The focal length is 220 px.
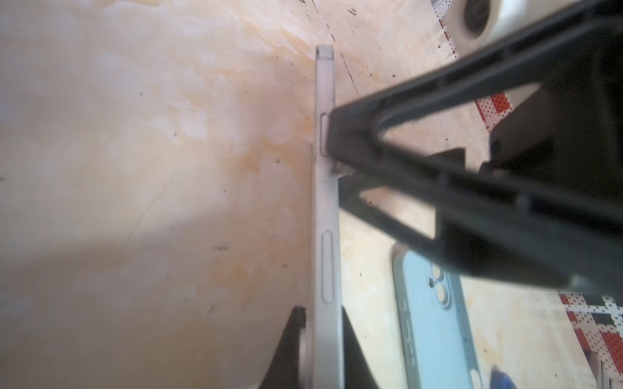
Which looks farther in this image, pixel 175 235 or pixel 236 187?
pixel 236 187

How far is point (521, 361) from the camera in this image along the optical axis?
0.231 meters

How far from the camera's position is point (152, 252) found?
0.094m

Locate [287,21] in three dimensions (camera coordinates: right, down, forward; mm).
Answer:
(-20, -133, 183)

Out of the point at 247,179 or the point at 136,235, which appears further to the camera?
the point at 247,179

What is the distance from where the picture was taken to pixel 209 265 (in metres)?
0.104

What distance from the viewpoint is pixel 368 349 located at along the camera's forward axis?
5.30 inches

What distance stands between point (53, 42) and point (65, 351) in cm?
11.4

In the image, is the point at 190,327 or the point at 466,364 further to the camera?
the point at 466,364

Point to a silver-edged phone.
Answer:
(325,203)

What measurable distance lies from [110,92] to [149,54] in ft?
0.095

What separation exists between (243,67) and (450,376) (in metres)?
0.252

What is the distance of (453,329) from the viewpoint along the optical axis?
180 millimetres

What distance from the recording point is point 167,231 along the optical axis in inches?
3.89

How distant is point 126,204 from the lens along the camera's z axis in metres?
0.094

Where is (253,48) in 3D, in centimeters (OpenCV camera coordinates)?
(-4.0, -9.5, 15.5)

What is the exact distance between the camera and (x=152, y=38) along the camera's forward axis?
11.9cm

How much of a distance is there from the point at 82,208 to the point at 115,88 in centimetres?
5.3
